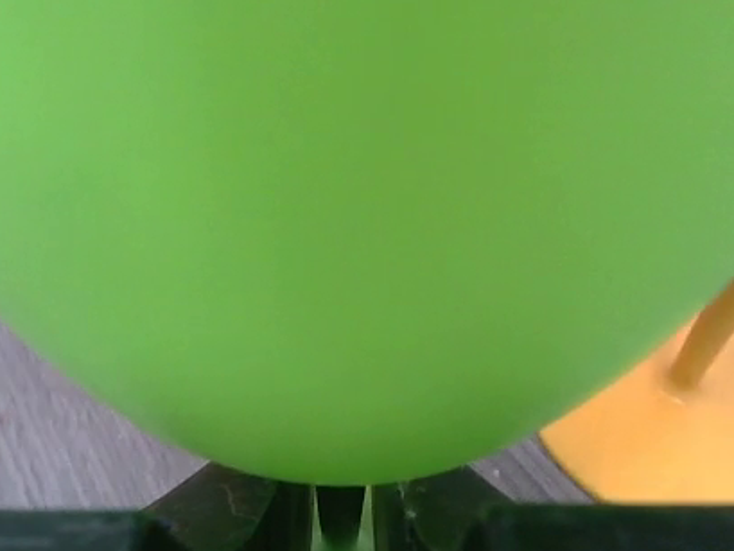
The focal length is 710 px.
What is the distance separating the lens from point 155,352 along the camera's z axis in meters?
0.064

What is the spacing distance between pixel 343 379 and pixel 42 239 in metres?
0.029

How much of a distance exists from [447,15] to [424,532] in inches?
1.90

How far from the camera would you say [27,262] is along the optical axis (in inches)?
2.32

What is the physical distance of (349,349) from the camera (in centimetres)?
6.2

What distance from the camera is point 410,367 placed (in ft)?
0.209

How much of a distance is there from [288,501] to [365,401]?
2.8 cm

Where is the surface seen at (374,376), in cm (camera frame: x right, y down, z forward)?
(0.1, 0.9, 6.5)

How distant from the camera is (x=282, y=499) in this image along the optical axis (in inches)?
3.35

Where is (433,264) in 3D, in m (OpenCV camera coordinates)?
(0.005, -0.001, 0.056)

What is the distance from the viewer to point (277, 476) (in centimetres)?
8.1

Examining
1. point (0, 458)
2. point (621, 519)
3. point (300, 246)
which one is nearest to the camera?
point (621, 519)

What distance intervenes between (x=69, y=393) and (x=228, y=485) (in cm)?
10.0

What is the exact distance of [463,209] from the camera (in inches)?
2.10

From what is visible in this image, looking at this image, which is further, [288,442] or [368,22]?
[288,442]

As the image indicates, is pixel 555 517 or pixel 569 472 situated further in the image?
pixel 569 472

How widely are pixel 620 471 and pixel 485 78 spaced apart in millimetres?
138

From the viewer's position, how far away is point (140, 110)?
0.049m

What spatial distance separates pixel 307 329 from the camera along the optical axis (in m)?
0.061

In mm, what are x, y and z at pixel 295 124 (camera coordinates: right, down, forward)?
(-5, -10, 49)

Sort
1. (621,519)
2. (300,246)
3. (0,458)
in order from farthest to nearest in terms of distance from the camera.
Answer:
(0,458) > (300,246) > (621,519)

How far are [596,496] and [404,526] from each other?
0.325 feet

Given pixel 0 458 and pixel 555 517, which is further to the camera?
pixel 0 458
